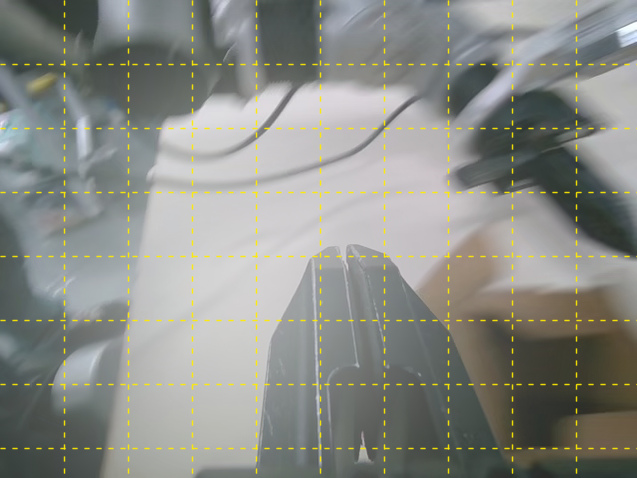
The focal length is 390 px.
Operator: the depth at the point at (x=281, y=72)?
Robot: 23.0 cm
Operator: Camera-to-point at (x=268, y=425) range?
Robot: 5.5 cm
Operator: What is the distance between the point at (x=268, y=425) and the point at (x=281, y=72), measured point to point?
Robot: 21.5 cm
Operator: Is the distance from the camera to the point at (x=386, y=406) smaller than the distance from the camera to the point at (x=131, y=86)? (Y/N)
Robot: Y
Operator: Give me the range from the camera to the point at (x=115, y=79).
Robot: 19.8 cm
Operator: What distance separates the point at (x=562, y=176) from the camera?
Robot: 21.3 cm
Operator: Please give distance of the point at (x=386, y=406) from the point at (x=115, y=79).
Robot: 20.8 cm
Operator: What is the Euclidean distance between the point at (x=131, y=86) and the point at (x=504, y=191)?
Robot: 22.0 cm
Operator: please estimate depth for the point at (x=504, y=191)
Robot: 23.7 cm
